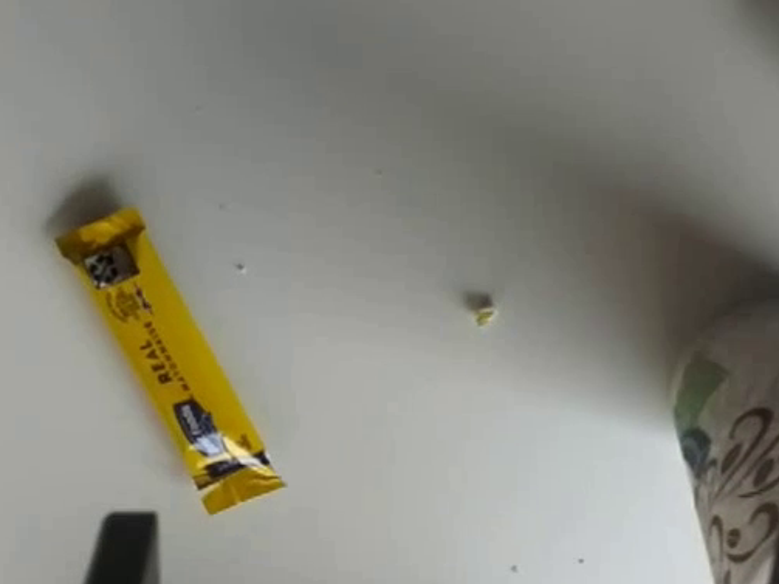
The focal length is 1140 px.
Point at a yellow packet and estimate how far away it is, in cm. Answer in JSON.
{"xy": [110, 251], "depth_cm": 33.8}
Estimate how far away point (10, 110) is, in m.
0.33
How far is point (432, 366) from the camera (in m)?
0.36
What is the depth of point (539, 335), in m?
0.35
